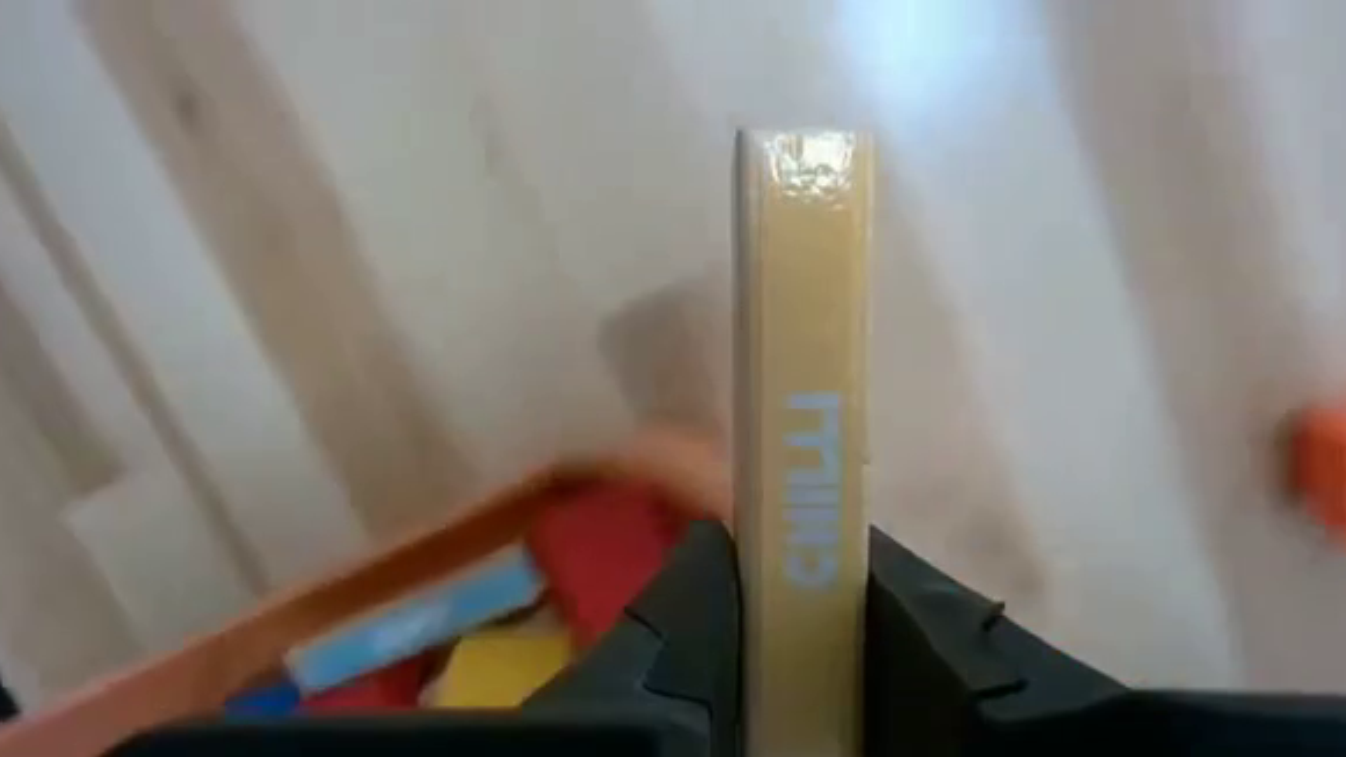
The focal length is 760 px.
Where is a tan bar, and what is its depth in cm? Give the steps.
Pixel: (804, 172)
Endpoints: (736, 460), (864, 460)
Span in the image = 864 - 736 = 128 px
Actual span ≈ 1.4 cm
Depth = focal length · actual span / span in the image = 760 · 1.4 / 128 = 8.3 cm
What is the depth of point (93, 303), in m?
0.21
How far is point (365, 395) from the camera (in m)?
0.21
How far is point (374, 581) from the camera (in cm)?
19.6
